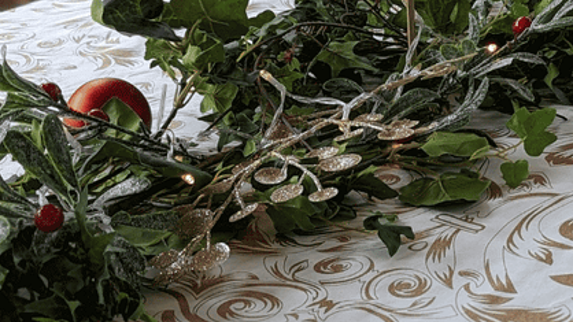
**Question:** How long is the red ornament ball located at <106, 93>, as best you can tell?
1: 0.031 meters 2: 0.011 meters 3: 0.053 meters 4: 0.018 meters
**Answer:** 3

